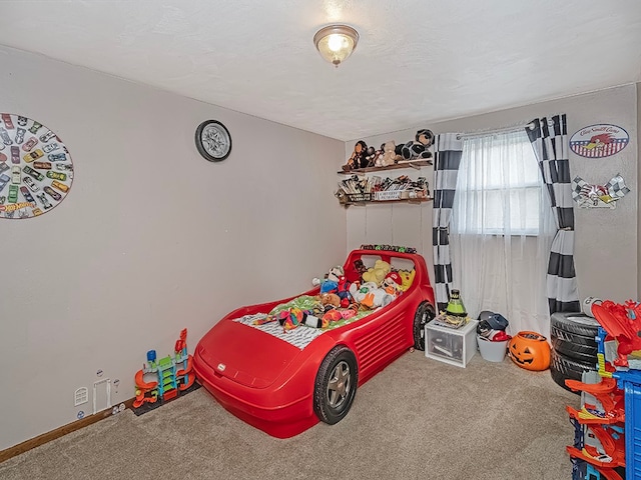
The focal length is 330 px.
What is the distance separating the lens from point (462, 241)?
3.35 meters

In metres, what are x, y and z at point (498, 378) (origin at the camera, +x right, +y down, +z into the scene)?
(1.45, 1.13, 2.69)

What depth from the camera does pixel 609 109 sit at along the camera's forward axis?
2562 millimetres

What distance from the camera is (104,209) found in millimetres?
2223

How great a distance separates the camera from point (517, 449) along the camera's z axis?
6.14ft

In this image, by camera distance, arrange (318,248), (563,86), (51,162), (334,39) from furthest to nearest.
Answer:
1. (318,248)
2. (563,86)
3. (51,162)
4. (334,39)

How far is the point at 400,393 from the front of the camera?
2490 millimetres

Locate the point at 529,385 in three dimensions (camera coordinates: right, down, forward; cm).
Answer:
(163, 114, 256)

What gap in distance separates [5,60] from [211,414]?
8.11 ft

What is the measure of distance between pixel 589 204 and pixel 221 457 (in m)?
3.25

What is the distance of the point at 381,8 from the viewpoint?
1.50 m

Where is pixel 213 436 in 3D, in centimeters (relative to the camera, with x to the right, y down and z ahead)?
(-66, 122, 205)

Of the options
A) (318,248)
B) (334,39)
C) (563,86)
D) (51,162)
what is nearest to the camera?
(334,39)

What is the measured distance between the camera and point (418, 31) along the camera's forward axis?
1.70m

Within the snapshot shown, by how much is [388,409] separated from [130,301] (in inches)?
77.8

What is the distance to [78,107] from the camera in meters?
2.10

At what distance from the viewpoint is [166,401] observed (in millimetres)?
2438

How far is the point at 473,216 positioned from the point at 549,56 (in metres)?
1.55

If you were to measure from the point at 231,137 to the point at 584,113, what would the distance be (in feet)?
9.68

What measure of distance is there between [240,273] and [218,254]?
0.30 m

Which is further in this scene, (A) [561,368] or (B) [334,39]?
(A) [561,368]

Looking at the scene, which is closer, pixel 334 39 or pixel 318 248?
pixel 334 39
